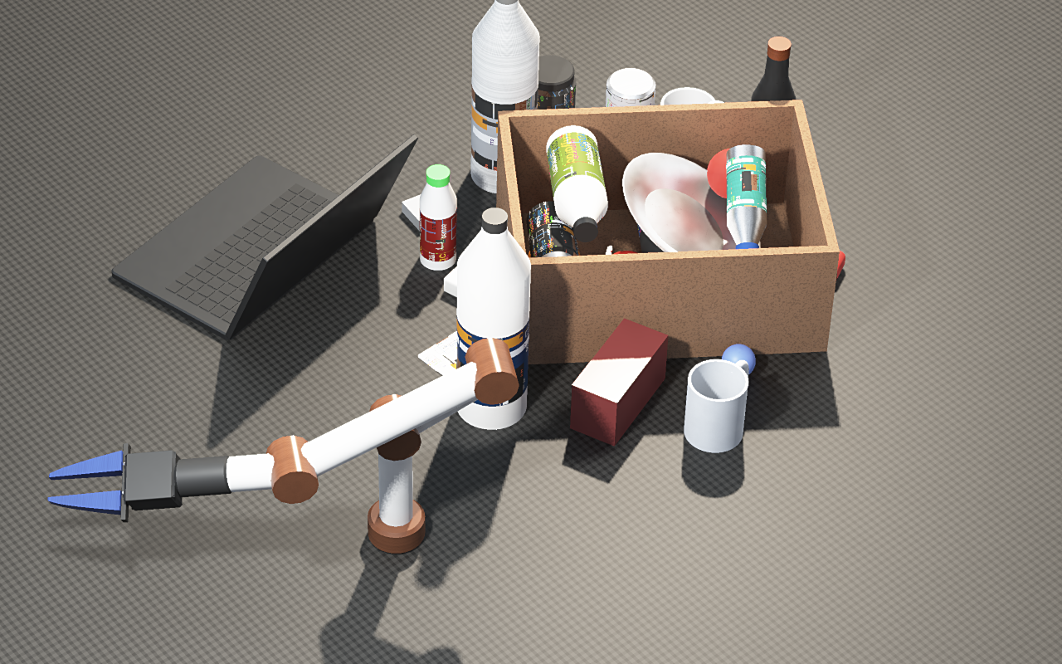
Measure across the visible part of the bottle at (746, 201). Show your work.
Actual span ≈ 13.6 cm
Opposite edges: (745, 145), (747, 248)
Span in the image = √((747 - 745)² + (248 - 145)²) = 103 px
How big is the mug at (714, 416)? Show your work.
Actual span ≈ 11.4 cm
Opposite edges: (712, 452), (719, 359)
Span in the image = √((719 - 712)² + (452 - 359)²) = 93 px
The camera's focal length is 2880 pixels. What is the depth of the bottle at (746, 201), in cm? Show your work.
Depth = focal length × actual span / span in the image = 2880 × 13.6 / 103 = 380.3 cm
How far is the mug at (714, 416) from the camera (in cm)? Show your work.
Depth = focal length × actual span / span in the image = 2880 × 11.4 / 93 = 353.0 cm
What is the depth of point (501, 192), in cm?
374.6
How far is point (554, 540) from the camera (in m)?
3.428
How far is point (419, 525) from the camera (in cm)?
339.6
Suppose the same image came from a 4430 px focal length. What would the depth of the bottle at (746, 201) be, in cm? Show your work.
Depth = focal length × actual span / span in the image = 4430 × 13.6 / 103 = 584.9 cm
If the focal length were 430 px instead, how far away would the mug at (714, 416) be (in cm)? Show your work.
Depth = focal length × actual span / span in the image = 430 × 11.4 / 93 = 52.7 cm
